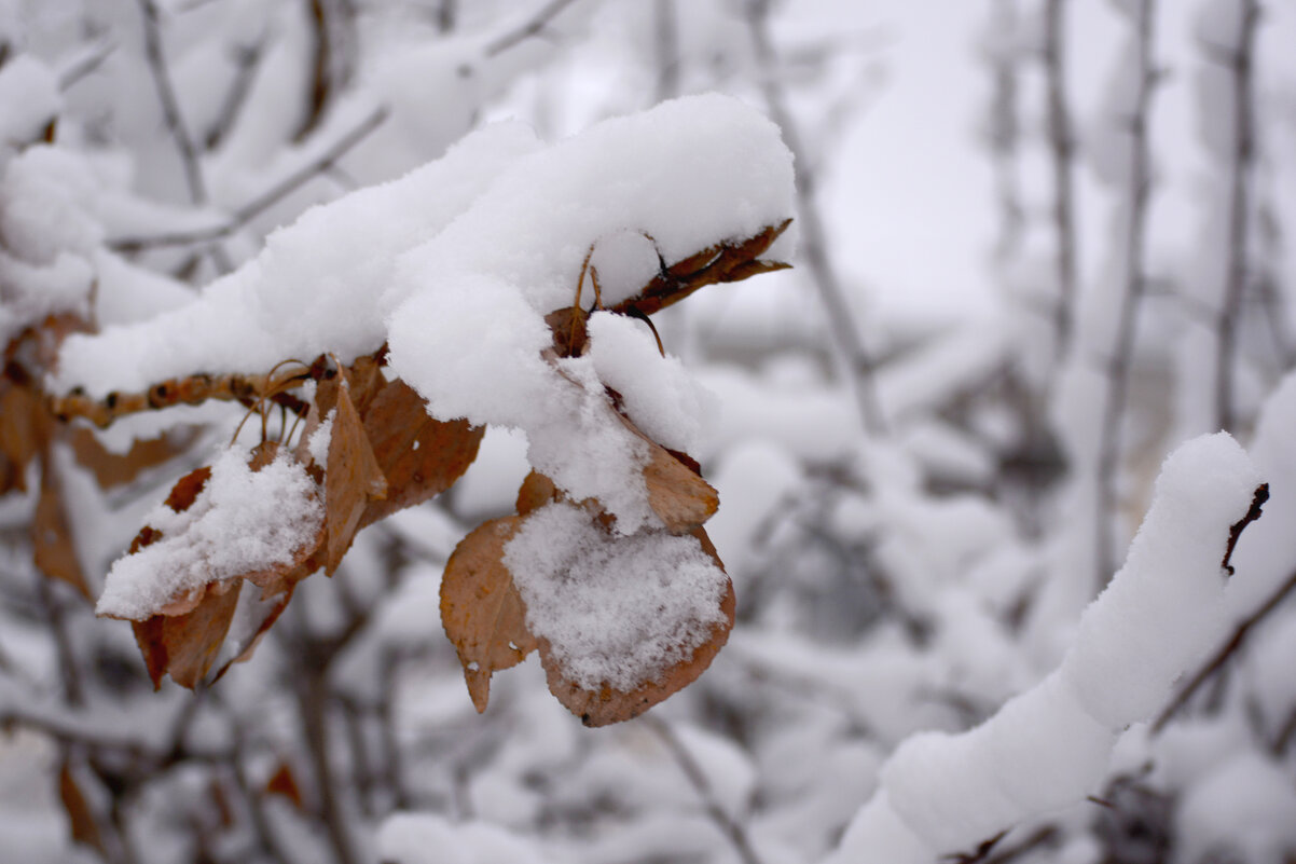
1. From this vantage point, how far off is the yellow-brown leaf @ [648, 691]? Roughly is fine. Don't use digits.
Nineteen centimetres.
